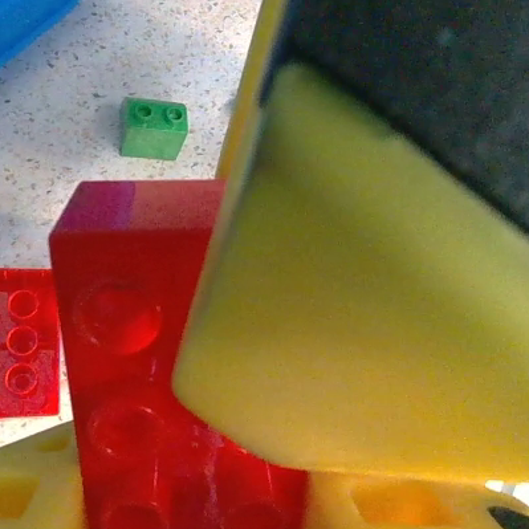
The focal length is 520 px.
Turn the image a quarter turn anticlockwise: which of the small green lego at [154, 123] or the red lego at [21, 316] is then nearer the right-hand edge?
the red lego
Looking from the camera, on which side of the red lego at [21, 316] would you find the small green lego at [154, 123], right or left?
right
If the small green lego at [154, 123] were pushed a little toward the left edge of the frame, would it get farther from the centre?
yes
